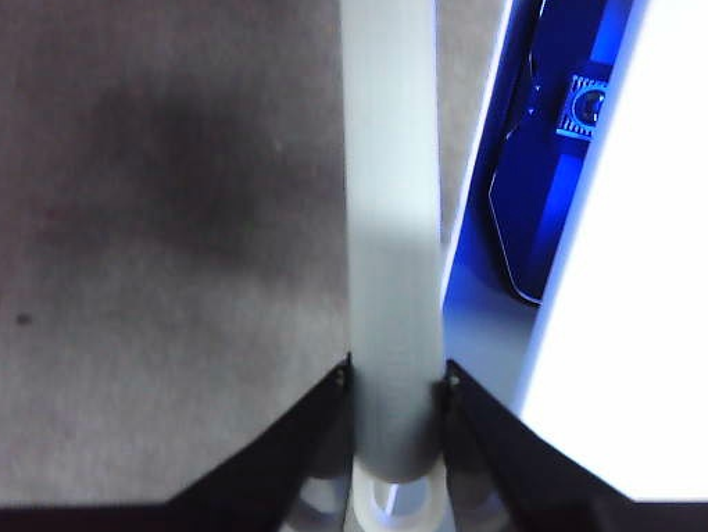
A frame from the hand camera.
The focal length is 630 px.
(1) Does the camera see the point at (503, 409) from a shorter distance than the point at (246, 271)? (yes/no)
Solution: Yes
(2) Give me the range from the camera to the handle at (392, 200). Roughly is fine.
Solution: 0.11 meters
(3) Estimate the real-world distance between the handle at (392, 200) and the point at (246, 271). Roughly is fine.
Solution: 0.14 meters
